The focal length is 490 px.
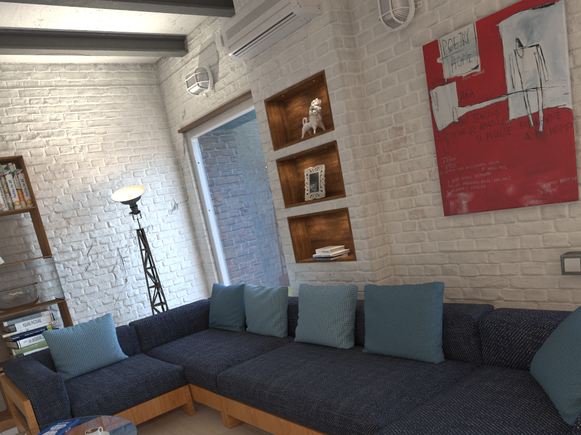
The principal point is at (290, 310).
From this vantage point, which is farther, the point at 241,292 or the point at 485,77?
the point at 241,292

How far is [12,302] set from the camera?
416cm

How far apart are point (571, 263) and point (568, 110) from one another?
28.1 inches

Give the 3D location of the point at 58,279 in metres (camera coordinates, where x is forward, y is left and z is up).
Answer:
(4.32, 2.03, 0.26)

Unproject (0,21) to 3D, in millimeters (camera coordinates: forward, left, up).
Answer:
(3585, 2099, 2093)

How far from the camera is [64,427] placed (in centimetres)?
269

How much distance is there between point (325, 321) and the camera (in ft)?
10.3

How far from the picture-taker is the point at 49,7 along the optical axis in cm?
352

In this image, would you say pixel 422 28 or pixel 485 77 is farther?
pixel 422 28

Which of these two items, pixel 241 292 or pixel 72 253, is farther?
pixel 72 253

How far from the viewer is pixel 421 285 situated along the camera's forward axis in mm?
2622

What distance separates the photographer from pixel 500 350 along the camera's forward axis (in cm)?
242

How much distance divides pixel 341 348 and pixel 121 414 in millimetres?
1542

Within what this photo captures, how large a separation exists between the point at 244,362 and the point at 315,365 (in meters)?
0.58

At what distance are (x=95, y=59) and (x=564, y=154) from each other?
4276 mm

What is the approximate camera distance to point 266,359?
3195 millimetres

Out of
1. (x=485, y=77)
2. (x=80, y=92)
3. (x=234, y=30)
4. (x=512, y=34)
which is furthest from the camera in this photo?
(x=80, y=92)

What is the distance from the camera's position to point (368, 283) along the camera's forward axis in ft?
11.1

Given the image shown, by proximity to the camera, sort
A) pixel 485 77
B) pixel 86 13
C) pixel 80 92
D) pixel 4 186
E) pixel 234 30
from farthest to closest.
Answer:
pixel 80 92
pixel 4 186
pixel 86 13
pixel 234 30
pixel 485 77

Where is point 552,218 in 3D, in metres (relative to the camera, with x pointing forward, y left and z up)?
(2.50, -1.33, 0.46)

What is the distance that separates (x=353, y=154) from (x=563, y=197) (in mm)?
1285

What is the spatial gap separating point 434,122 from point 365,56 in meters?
0.69

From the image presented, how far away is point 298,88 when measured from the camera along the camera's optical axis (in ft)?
11.4
